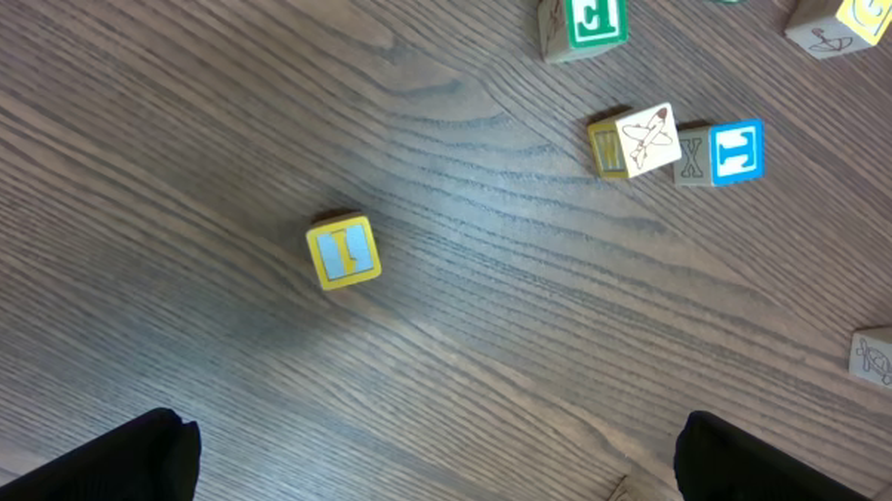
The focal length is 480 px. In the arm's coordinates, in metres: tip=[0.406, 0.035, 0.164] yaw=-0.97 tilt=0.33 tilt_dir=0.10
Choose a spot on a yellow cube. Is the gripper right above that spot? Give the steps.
Yellow cube: at (344, 254)
Where the gripper would land: (367, 278)
Gap right in the picture ~ -0.012 m
Gap up in the picture ~ 0.018 m
Picture right, in the arm's axes = (cos(yaw), sin(yaw)) = (cos(-0.97), sin(-0.97)) = (0.565, -0.825)
Picture up, in the arm's axes = (-sin(yaw), cos(yaw)) = (0.825, 0.565)
Move = gap right * picture right + gap up * picture up = -0.012 * (0.565, -0.825) + 0.018 * (0.825, 0.565) = (0.008, 0.020) m
Goal = tip + move = (0.406, 0.035) + (0.008, 0.020) = (0.414, 0.055) m
Length of the move = sqrt(0.008**2 + 0.020**2) = 0.022 m
Lined up (within 0.02 m)? 0.022 >= 0.02, so no
